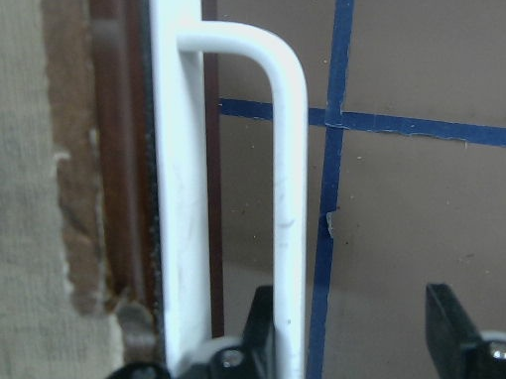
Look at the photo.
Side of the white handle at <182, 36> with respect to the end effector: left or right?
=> Left.
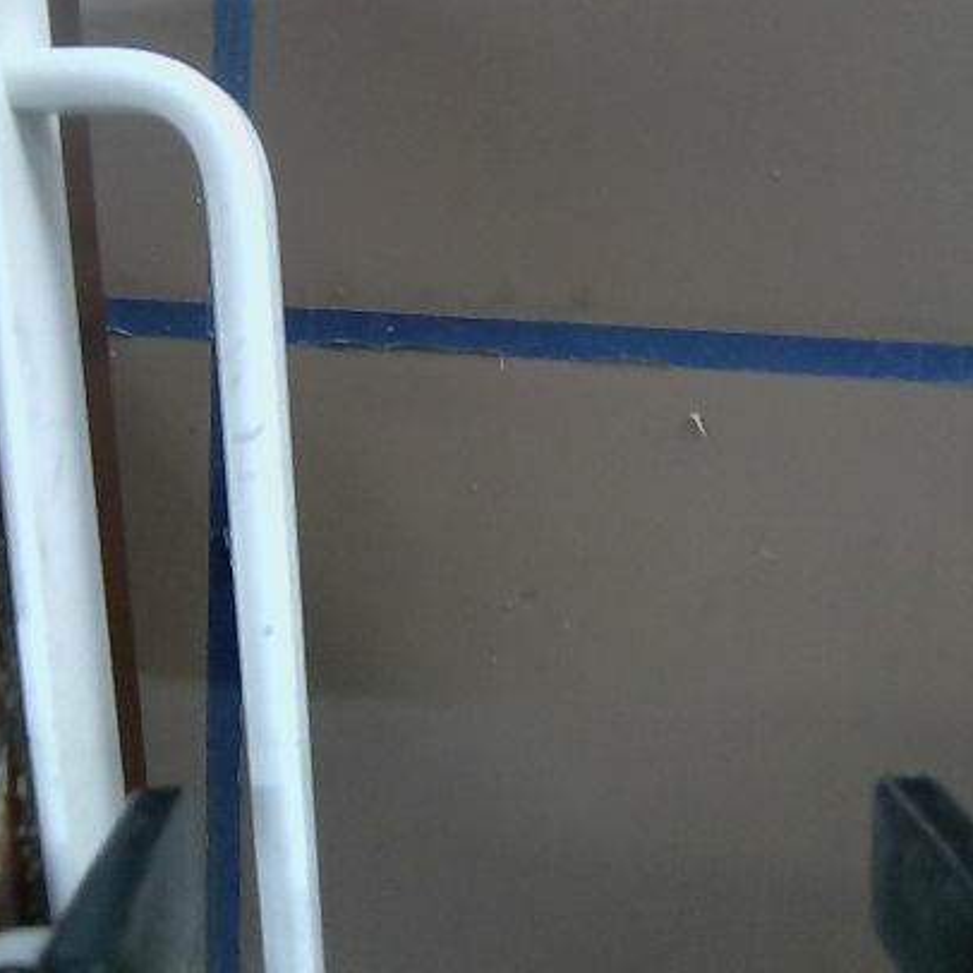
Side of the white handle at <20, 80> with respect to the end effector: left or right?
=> Left.
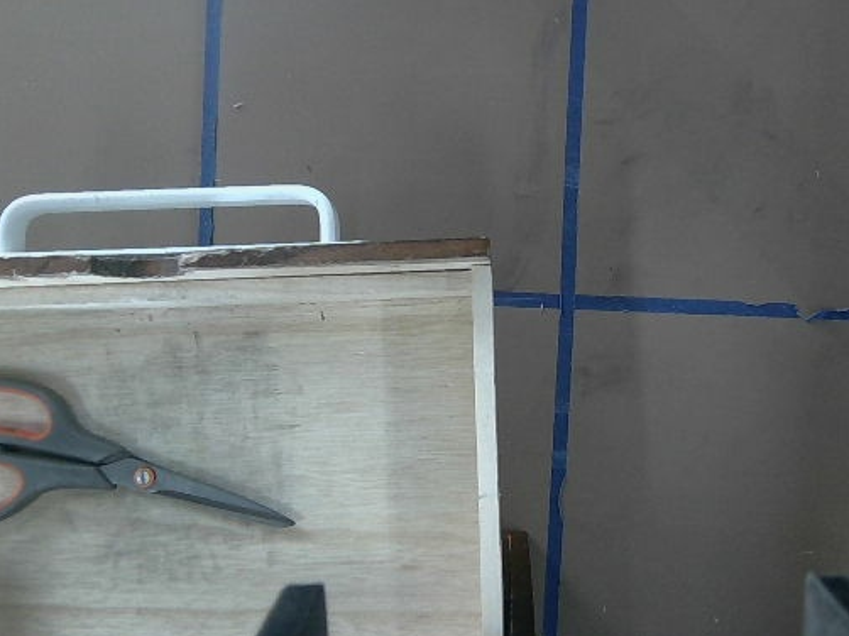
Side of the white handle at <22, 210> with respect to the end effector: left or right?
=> Left.
